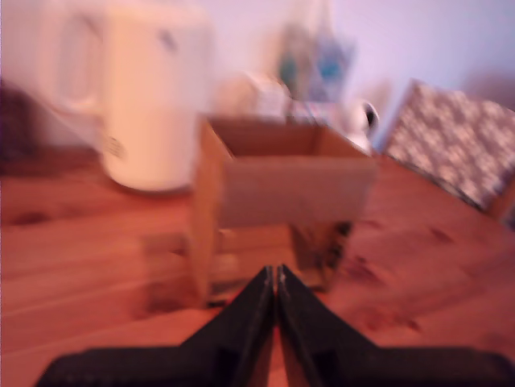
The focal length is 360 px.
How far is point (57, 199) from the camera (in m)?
0.487
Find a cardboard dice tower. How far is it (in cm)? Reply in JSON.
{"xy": [251, 210], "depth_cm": 31.0}
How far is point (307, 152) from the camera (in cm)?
40.8
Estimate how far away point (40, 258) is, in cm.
39.2
